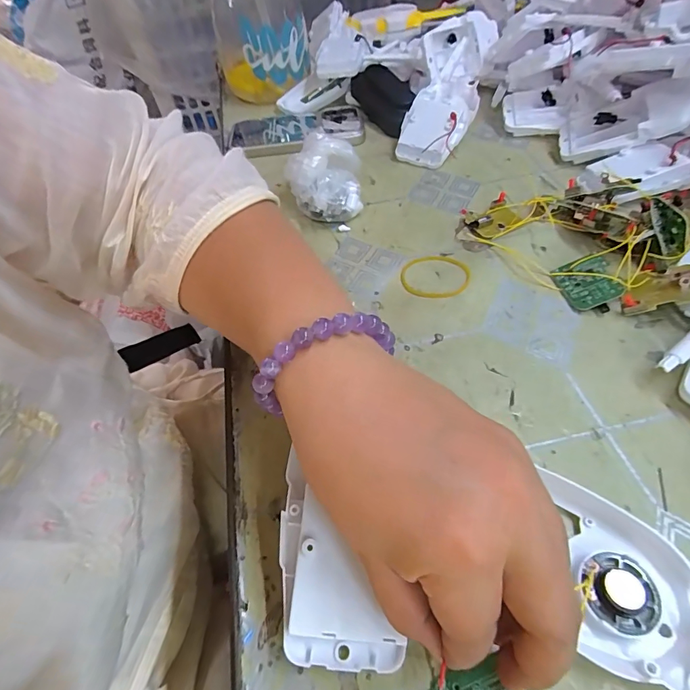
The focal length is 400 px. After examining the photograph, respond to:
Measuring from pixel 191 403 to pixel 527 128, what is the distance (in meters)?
0.431

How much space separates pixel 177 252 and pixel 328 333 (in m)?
0.104

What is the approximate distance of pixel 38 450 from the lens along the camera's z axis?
0.219 meters

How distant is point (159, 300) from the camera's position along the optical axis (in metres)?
0.236

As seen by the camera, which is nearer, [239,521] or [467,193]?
[239,521]

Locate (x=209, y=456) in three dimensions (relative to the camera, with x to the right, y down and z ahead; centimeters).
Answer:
(-11.9, 9.7, 35.1)

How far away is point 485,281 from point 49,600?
0.313m

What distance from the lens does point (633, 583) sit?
0.161 m

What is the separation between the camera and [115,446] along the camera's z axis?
0.855 feet

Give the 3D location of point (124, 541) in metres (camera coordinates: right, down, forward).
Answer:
(-0.126, 0.112, 0.229)

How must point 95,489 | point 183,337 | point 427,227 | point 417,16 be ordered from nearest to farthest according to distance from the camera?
1. point 95,489
2. point 427,227
3. point 183,337
4. point 417,16

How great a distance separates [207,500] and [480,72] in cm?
53.6

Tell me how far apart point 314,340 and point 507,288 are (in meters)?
0.191

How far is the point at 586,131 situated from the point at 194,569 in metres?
0.501

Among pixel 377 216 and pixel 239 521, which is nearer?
pixel 239 521

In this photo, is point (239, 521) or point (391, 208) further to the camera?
point (391, 208)

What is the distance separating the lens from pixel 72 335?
0.259 metres

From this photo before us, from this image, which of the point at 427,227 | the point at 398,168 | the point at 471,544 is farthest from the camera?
the point at 398,168

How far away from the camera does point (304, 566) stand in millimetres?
163

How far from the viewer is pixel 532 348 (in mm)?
256

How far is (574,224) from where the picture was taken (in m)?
0.319

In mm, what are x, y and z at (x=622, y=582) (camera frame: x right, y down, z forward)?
(113, 96, 163)

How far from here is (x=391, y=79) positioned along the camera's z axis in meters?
0.467
